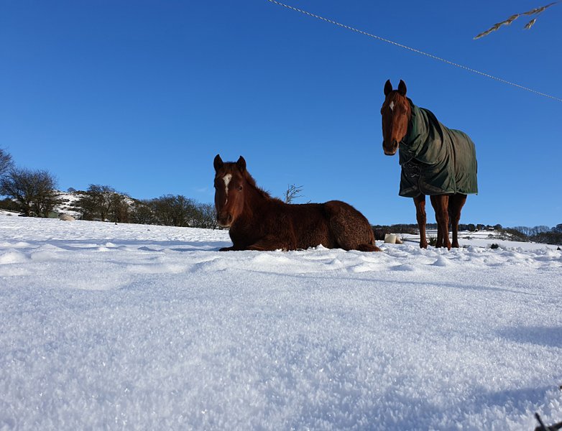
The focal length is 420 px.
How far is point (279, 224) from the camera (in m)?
4.177
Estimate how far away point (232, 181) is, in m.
3.944
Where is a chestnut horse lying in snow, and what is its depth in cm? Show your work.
Position in the image: (282, 218)
Endpoints: (215, 197), (379, 249)
Span in pixels = √((379 - 215)² + (249 - 197)²) = 172 px
Physical span ≈ 174.5 cm
Distance = focal length · physical span / span in pixels = 420 · 174.5 / 172 = 426.1 cm
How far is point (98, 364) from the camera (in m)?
1.520
